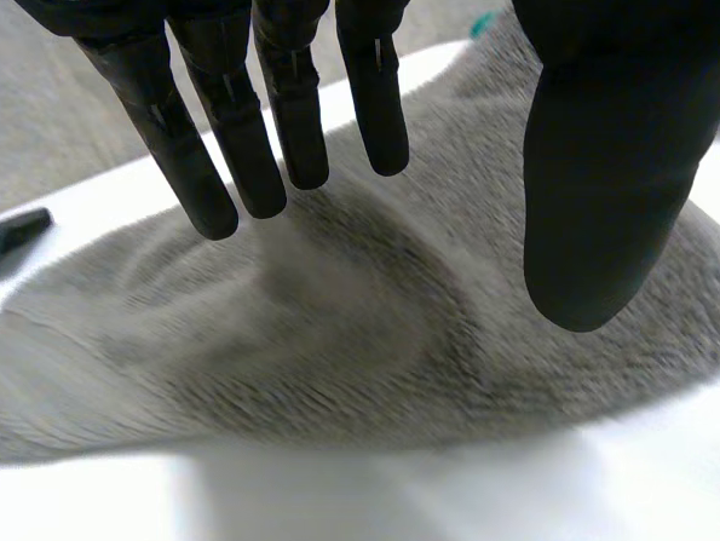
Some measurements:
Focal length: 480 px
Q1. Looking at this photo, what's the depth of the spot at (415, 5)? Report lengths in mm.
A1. 892

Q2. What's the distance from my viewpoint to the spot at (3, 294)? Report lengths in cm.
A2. 33.2

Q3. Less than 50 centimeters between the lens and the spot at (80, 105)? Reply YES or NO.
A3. NO

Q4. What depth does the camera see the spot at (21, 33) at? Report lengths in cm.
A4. 58.0

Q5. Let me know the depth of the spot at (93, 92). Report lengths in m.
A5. 0.637

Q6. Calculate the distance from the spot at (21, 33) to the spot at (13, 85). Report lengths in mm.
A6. 61

